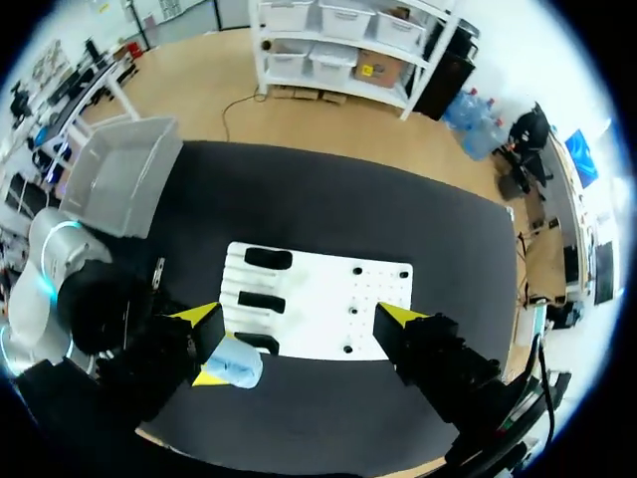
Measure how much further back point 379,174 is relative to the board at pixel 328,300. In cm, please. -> 6.8
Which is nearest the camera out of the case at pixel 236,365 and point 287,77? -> case at pixel 236,365
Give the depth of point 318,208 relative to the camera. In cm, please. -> 33.9
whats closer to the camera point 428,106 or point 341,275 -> point 341,275
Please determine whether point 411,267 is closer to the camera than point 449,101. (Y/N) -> Y.
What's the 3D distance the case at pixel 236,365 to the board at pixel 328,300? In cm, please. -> 18.6
